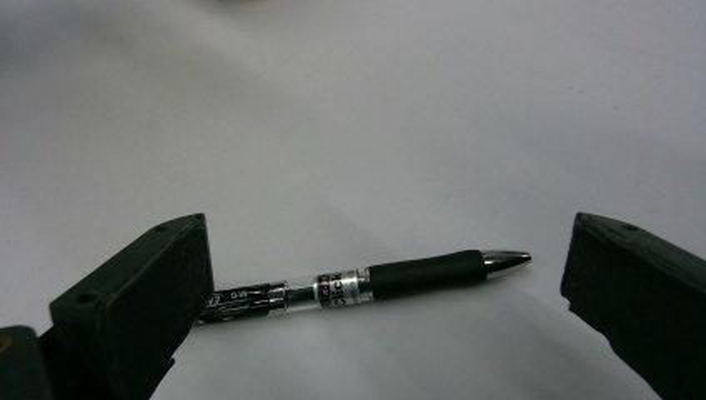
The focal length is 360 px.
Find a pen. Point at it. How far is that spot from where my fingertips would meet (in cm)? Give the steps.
Where the fingertips would meet: pixel (380, 227), depth ≈ 11.2 cm
Pen: pixel (398, 279), depth ≈ 12.3 cm
Forward = object depth - fingertip depth = 12.3 - 11.2 = 1.1 cm
Right of the fingertips ≈ 0.7 cm
Down from the fingertips ≈ 1.8 cm
Straight-line distance = √(forward² + right² + down²) = √(1.1² + 0.7² + 1.8²) = 2.2 cm
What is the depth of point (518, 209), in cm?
13.8
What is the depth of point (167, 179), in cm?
17.6
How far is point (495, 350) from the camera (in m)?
0.115
